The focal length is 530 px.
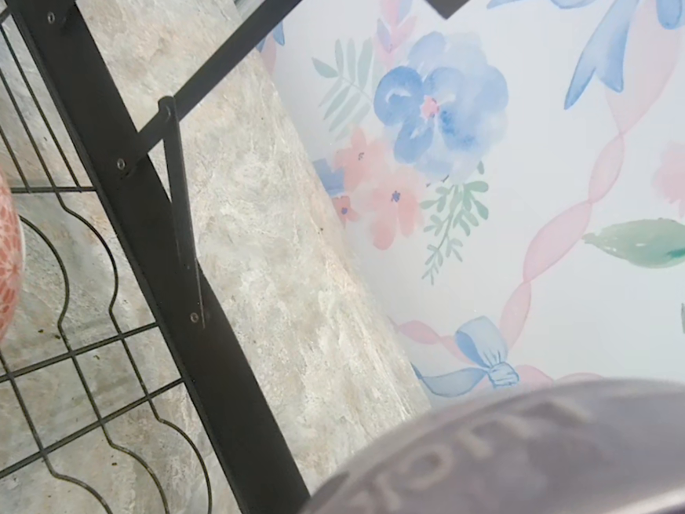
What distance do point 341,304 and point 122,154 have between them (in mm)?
311

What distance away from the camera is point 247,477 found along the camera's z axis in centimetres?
28.4

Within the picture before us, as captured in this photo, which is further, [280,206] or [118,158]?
[280,206]

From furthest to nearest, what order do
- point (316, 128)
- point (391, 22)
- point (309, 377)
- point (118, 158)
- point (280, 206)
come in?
point (316, 128) > point (391, 22) > point (280, 206) > point (309, 377) > point (118, 158)

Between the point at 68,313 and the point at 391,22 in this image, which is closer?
the point at 68,313

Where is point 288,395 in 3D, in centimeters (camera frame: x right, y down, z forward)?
(-4.6, 10.5, 41.7)

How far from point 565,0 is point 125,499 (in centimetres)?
60.1

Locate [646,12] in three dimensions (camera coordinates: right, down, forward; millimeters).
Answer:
(270, -206, 592)

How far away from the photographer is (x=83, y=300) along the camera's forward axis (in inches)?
11.45

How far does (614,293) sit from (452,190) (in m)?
0.20

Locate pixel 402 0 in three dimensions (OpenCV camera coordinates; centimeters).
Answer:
(5.8, -27.2, 67.6)

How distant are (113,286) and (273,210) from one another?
24.3 centimetres

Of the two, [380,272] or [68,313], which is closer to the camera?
[68,313]

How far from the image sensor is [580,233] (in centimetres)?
62.7

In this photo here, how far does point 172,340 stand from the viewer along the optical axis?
0.30 m

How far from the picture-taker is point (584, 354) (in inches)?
25.04

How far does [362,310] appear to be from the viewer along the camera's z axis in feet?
1.98

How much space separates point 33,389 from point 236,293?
0.662 feet

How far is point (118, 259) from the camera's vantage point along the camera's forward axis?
33.0 cm

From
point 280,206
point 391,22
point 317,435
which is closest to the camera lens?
point 317,435

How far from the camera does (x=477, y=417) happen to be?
0.07m

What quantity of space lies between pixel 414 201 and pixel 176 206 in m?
0.45

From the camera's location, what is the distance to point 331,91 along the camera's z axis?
0.72 m
